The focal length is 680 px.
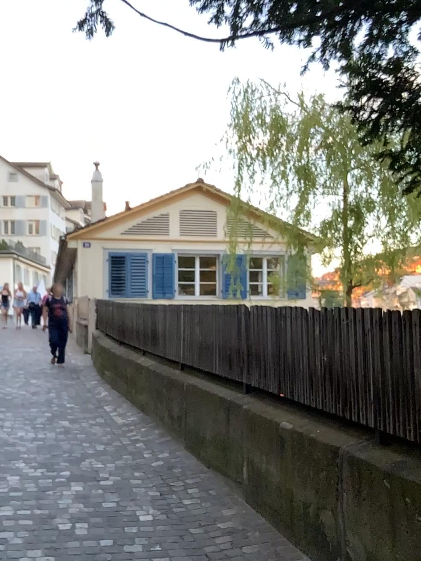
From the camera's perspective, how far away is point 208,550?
372cm

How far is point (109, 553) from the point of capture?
3618 mm

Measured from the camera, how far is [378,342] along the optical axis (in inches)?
129

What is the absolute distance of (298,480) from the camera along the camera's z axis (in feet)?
12.6

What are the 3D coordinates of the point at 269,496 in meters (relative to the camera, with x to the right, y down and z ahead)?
(0.37, 1.35, 4.25)

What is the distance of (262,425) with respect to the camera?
446 cm

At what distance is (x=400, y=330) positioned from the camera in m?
3.09

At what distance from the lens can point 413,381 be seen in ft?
9.76

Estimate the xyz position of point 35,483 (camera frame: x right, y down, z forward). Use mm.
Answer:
(-1238, 1441, 4791)

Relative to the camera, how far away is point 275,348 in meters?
4.47

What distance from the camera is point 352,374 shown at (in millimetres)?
3508
